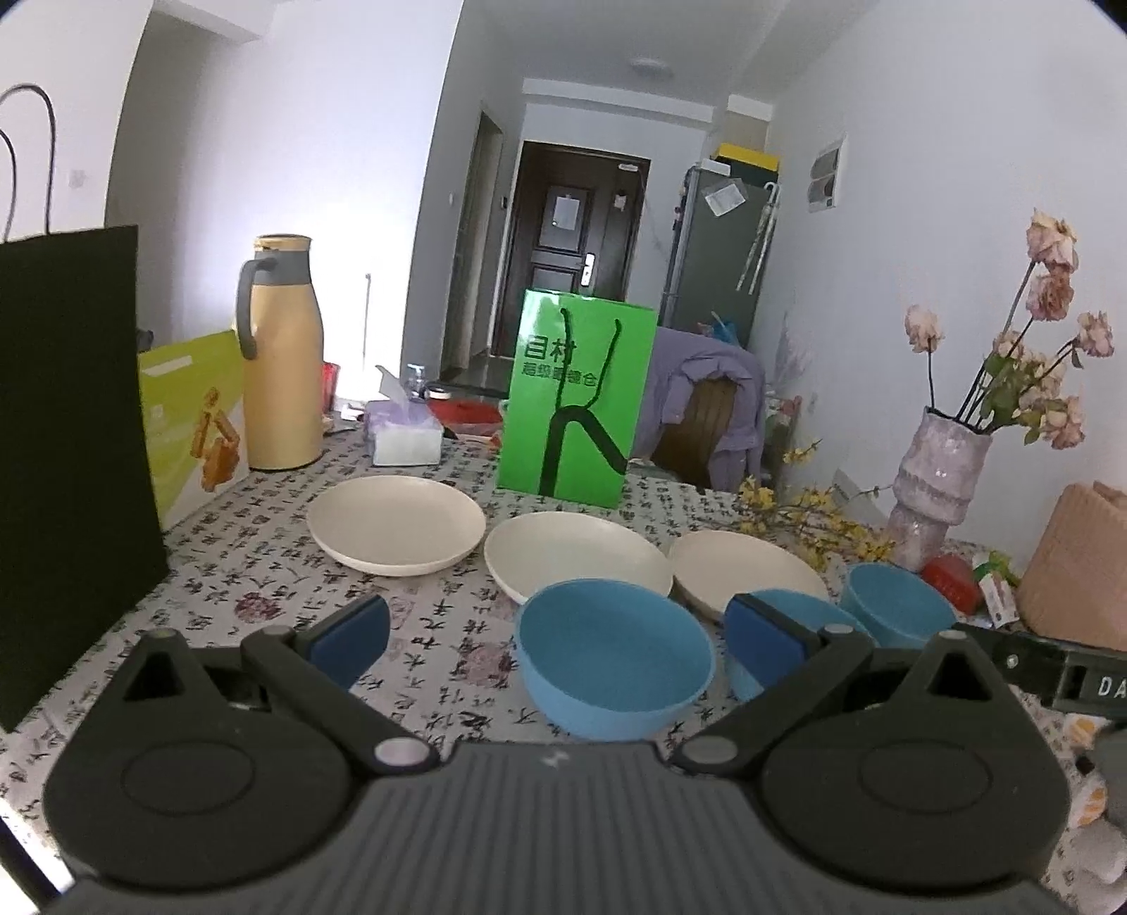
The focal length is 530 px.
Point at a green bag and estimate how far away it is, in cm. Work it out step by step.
Location: (581, 367)
Edges: (557, 497), (593, 298)
Size in pixels = √((593 − 557)² + (497 − 298)²) = 202 px
Actual size ≈ 28.4 cm
Depth = focal length × actual size ÷ size in pixels = 530 × 28.4 ÷ 202 = 74.5 cm
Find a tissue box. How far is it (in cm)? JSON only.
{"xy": [401, 433], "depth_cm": 74.8}
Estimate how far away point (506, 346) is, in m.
5.216
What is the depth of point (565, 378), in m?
0.703
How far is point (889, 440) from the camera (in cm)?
143.9
